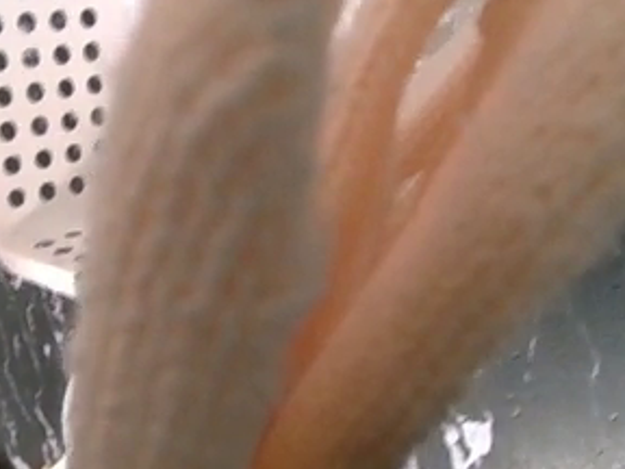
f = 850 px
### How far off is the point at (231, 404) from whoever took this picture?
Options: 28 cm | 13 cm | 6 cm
6 cm

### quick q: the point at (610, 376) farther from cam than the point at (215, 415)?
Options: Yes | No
Yes

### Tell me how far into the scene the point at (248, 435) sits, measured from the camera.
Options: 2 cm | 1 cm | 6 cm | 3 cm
6 cm

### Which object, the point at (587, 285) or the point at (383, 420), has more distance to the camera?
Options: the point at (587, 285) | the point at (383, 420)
the point at (587, 285)

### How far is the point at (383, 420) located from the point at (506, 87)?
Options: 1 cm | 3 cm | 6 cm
3 cm

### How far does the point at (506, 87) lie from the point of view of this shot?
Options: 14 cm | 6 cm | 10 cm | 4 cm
6 cm

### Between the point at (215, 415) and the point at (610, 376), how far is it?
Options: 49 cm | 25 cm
25 cm

